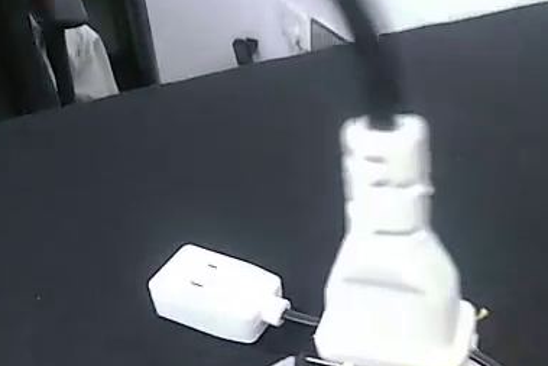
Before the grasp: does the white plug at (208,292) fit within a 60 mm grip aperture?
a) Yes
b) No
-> a
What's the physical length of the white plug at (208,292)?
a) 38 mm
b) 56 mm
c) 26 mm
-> b
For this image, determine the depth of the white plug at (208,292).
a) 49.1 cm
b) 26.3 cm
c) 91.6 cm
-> b
